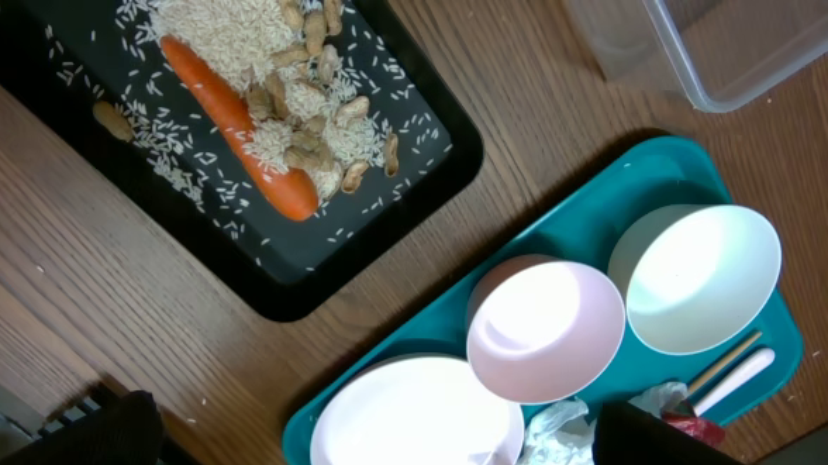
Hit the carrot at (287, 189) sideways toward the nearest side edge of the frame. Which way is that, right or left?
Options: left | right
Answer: left
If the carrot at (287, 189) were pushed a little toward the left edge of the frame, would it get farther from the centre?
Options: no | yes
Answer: yes
